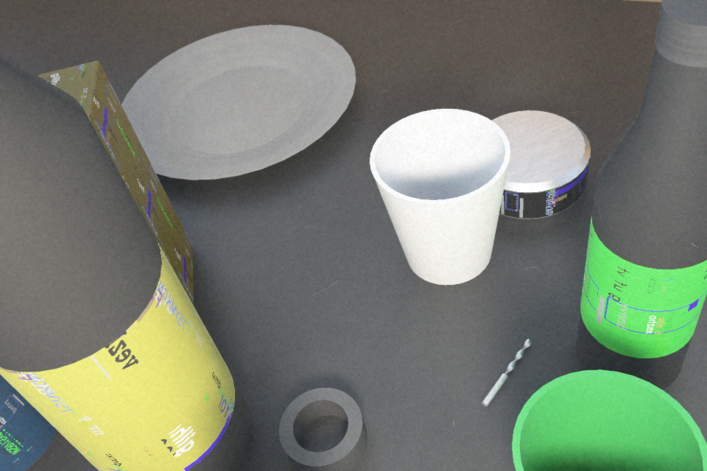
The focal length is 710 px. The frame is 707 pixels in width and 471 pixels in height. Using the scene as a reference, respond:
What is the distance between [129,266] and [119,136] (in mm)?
159

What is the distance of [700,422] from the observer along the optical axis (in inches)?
15.36

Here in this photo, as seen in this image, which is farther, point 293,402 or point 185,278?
point 185,278

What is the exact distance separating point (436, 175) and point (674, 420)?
23.9 centimetres

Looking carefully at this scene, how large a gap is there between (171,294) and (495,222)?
21.5 cm

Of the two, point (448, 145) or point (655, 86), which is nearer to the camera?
point (655, 86)

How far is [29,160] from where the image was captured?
0.240m

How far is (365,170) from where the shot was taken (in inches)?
22.34

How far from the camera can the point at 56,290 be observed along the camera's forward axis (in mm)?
264

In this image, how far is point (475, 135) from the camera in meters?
0.457

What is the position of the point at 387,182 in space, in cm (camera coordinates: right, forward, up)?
(2.2, 46.0, 3.4)

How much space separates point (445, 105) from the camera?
23.80 inches

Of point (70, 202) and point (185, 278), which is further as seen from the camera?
point (185, 278)

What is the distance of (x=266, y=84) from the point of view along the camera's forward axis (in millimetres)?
660

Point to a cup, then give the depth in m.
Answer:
(439,172), 0.487 m

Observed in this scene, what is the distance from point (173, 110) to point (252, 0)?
0.632 feet

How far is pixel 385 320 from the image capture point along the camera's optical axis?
1.538 ft

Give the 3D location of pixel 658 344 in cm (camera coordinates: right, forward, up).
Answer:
(15.7, 36.6, -5.6)
